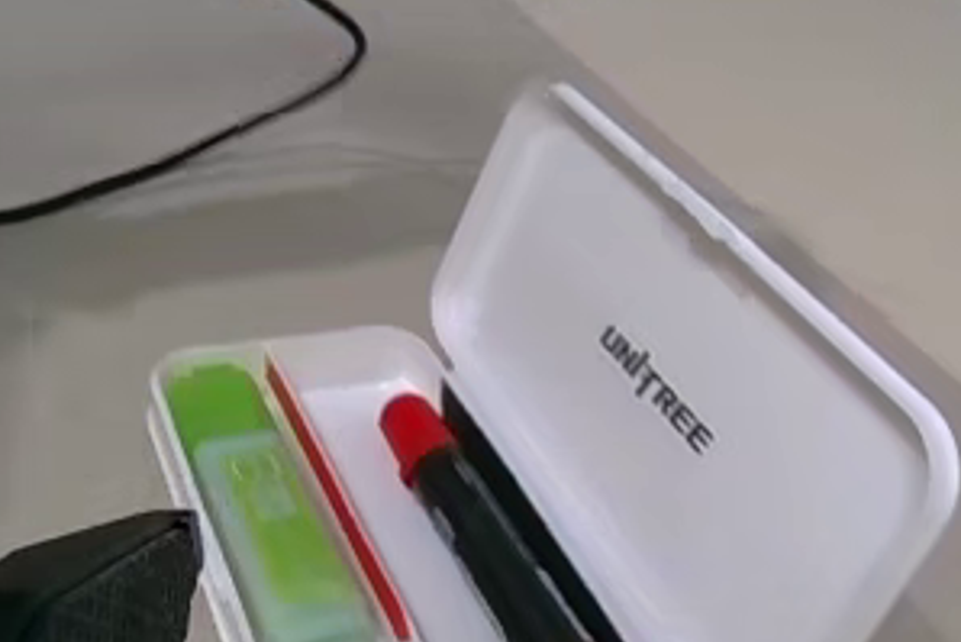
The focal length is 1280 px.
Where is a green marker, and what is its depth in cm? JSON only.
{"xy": [301, 595], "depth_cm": 30.3}
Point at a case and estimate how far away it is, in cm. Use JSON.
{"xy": [730, 472], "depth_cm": 29.5}
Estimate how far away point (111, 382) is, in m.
0.388
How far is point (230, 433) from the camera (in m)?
0.343
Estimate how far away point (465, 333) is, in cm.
38.3
